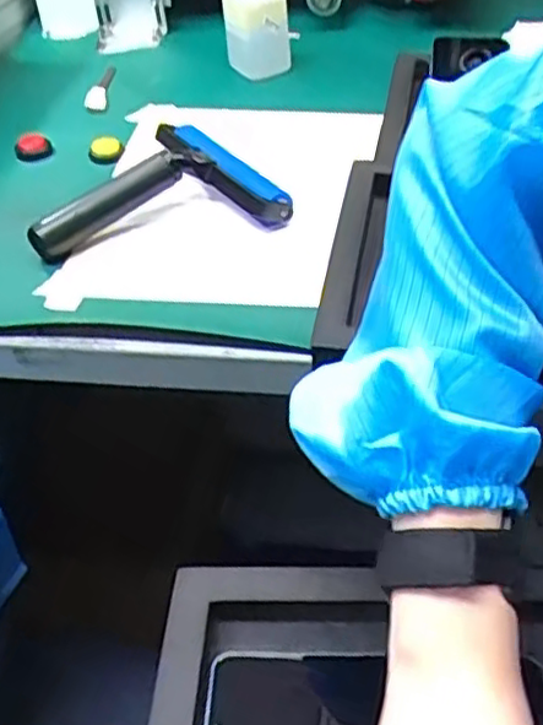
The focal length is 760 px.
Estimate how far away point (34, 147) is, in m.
0.697
